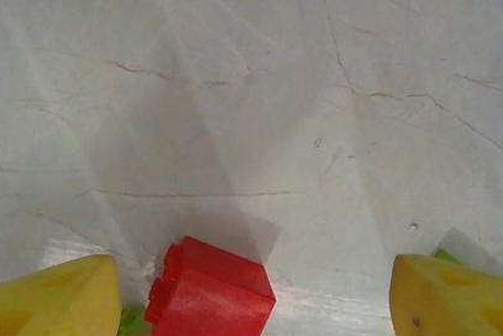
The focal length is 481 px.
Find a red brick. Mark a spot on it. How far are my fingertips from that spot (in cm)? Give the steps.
Where the fingertips would meet: pixel (254, 281), depth ≈ 9.3 cm
Red brick: pixel (210, 302), depth ≈ 17.9 cm
Forward = object depth − fingertip depth = 17.9 − 9.3 = 8.6 cm
Right of the fingertips ≈ -1.6 cm
Down from the fingertips ≈ 4.1 cm
Distance = √(forward² + right² + down²) = √(8.6² + (-1.6)² + 4.1²) = 9.7 cm
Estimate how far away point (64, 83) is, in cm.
19.7
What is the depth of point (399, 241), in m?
0.221
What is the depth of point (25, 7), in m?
0.192
